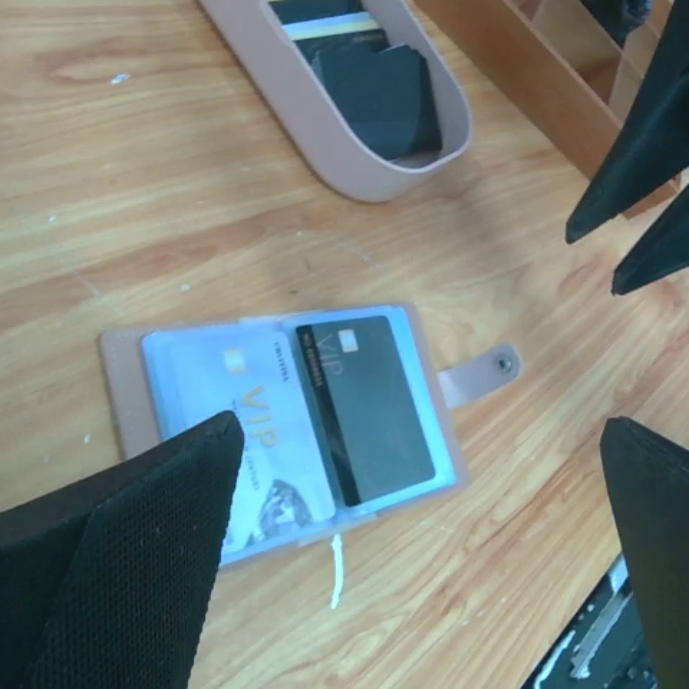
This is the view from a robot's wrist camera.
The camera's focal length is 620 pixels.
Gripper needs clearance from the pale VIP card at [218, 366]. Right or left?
right
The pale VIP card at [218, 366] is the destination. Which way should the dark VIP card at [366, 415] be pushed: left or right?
left
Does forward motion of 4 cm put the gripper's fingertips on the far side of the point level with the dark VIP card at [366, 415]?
no
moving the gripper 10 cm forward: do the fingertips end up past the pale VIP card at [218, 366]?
yes
